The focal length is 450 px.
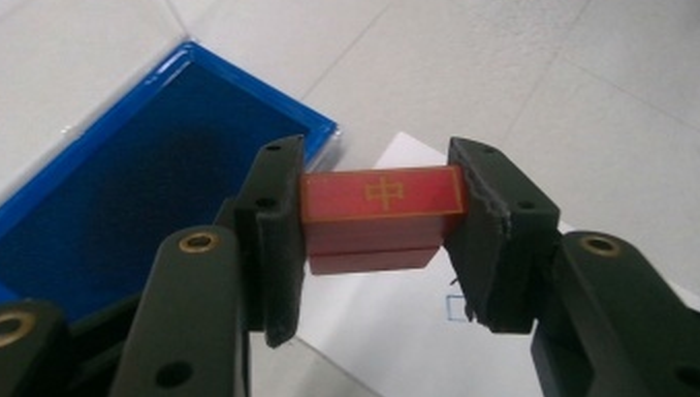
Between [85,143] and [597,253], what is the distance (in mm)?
182

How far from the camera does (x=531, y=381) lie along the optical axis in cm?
16.6

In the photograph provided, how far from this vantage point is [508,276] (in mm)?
84

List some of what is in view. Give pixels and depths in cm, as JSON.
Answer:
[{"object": "small red stamp block", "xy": [383, 209], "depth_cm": 9.7}, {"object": "paper", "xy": [403, 350], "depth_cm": 16.7}]

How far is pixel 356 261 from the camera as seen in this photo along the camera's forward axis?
4.58 inches

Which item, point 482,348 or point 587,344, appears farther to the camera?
point 482,348

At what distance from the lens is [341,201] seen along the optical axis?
0.097m

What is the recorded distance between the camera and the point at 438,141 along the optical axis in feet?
0.701

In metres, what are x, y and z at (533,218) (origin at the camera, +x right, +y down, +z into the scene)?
(0.033, 0.004, 0.080)

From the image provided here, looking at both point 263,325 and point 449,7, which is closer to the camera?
point 263,325

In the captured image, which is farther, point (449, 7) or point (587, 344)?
point (449, 7)

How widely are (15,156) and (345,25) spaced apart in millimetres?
168

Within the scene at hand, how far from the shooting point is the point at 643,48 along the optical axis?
25.6 cm

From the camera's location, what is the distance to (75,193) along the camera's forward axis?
17.1cm

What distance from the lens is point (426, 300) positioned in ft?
0.580

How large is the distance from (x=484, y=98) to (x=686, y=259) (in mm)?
116

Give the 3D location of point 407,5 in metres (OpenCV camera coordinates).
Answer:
(0.032, -0.107, 0.254)

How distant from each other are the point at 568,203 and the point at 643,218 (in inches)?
1.38
